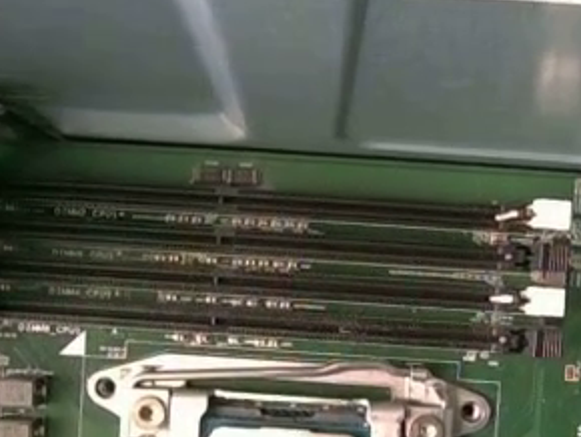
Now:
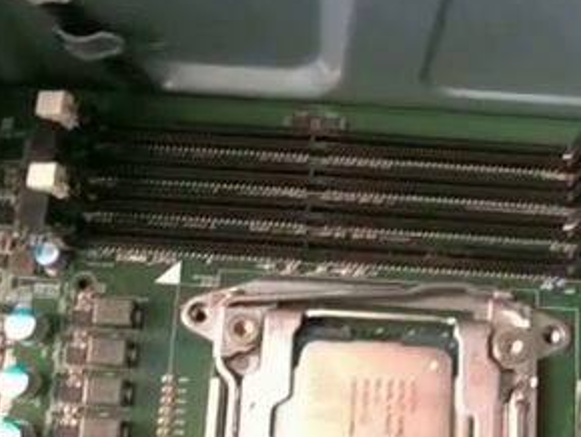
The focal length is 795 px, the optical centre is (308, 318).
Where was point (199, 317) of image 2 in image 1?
[106, 391]
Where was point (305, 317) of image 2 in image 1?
[213, 399]
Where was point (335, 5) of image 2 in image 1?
[223, 90]
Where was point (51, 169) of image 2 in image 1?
out of view
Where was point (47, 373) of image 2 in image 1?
out of view
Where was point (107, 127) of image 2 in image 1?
out of view
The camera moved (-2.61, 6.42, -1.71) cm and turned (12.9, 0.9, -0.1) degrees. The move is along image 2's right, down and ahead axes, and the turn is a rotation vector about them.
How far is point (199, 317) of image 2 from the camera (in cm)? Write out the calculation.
Same point in image 1: (106, 391)
Lens distortion: small
With the camera's turn undone = (106, 391) rotated by (-12.9, -0.9, 0.1) degrees = (82, 579)
Shift in y = 579 - 317 = 262 px
Pixels from centre = 579 - 318 = 261 px
Depth = (focal length * move down - pixels from centre * move ahead) / shift = (795 * 6.42 - 261 * (-1.71)) / 262 = (5103.9 - (-446.31)) / 262 = 5550.21 / 262 = 21.2 cm
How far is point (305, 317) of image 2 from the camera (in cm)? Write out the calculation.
Same point in image 1: (213, 399)
Lens distortion: small
With the camera's turn undone = (213, 399) rotated by (-12.9, -0.9, 0.1) degrees = (195, 588)
Shift in y = 588 - 317 = 271 px
Pixels from centre = 588 - 318 = 270 px
Depth = (focal length * move down - pixels from centre * move ahead) / shift = (795 * 6.42 - 270 * (-1.71)) / 271 = (5103.9 - (-461.7)) / 271 = 5565.6 / 271 = 20.5 cm
